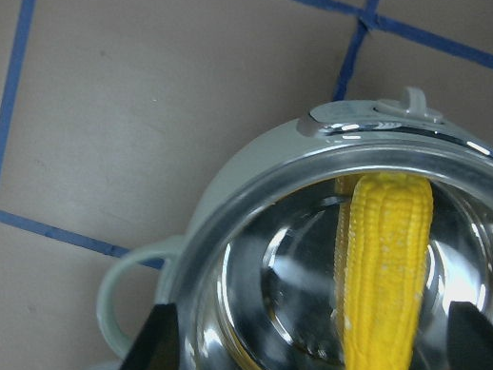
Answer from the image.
the corn near (x=391, y=205) forward separation from the gripper tips along the gripper's axis	9.4cm.
the corn near (x=391, y=205) left/right from fingers	Right by 5.3cm.
the corn near (x=391, y=205) above/below tool axis (wrist cam)	Up by 1.8cm.
